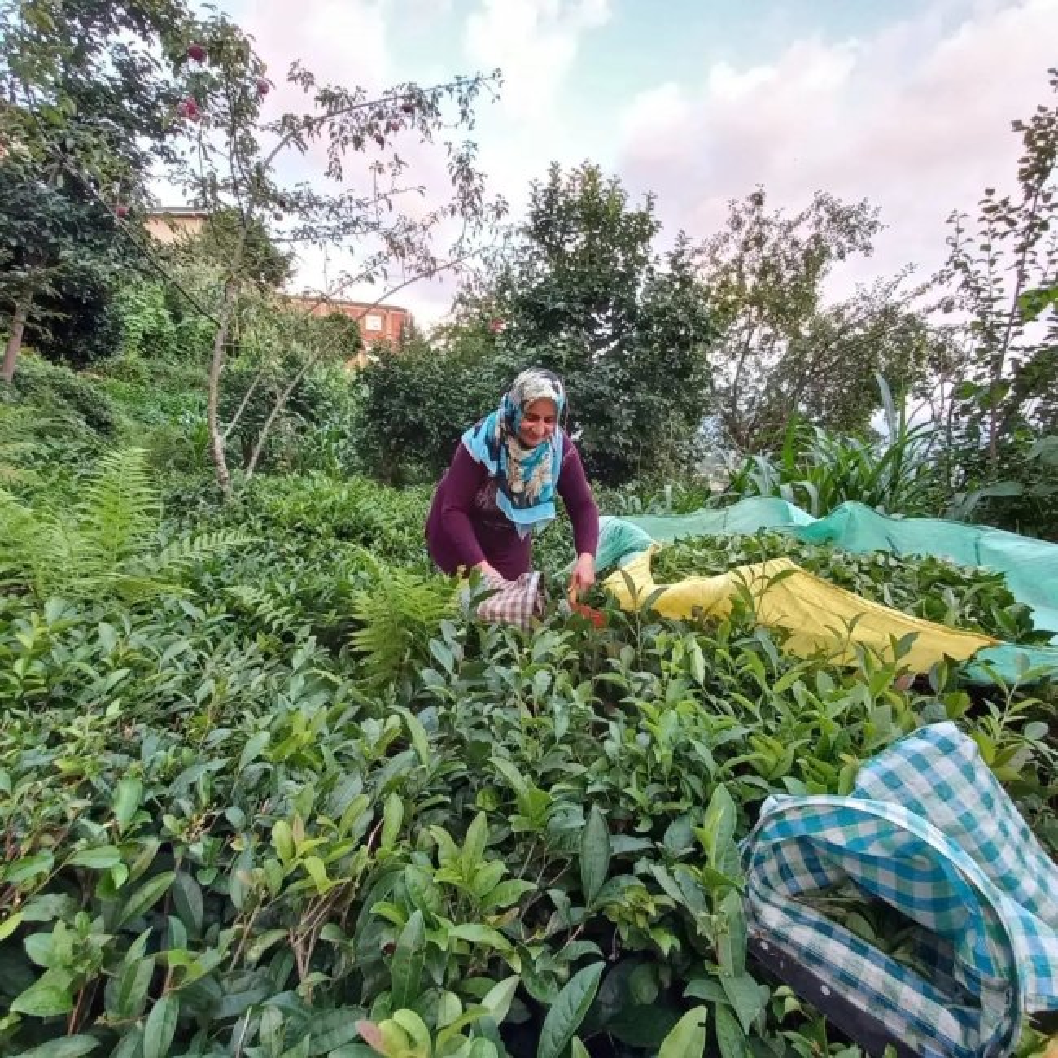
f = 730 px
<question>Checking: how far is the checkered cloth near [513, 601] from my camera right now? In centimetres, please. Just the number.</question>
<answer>298</answer>
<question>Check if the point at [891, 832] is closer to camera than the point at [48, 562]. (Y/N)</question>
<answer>Y</answer>
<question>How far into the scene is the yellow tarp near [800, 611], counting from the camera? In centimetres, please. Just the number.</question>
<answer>282</answer>
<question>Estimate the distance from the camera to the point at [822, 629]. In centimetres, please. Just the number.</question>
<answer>275</answer>
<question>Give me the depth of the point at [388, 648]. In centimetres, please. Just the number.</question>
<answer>260</answer>
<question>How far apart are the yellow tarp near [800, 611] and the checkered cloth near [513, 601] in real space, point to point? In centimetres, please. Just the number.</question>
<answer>112</answer>
